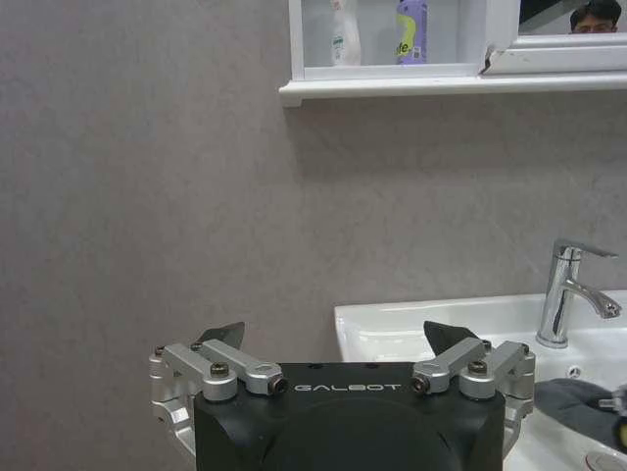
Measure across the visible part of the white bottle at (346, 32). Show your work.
Physical size ≈ 3.6 cm
Edges: (333, 33), (357, 32)
Apparent size = √((357 - 333)² + (33 - 32)²) = 24 px
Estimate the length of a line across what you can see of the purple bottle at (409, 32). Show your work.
Physical size ≈ 3.9 cm
Edges: (400, 32), (426, 32)
Apparent size = 426 - 400 = 26 px
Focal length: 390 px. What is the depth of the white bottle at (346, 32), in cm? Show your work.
Distance = focal length · physical size / apparent size = 390 · 3.6 / 24 = 58.5 cm
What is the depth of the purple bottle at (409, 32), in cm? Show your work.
Distance = focal length · physical size / apparent size = 390 · 3.9 / 26 = 58.5 cm
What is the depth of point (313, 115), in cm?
65.7
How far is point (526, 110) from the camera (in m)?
0.672
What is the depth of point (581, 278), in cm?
75.1
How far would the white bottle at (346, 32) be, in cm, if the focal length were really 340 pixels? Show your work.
Distance = focal length · physical size / apparent size = 340 · 3.6 / 24 = 51.0 cm
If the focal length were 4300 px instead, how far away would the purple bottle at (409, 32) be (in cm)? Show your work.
Distance = focal length · physical size / apparent size = 4300 · 3.9 / 26 = 645.0 cm
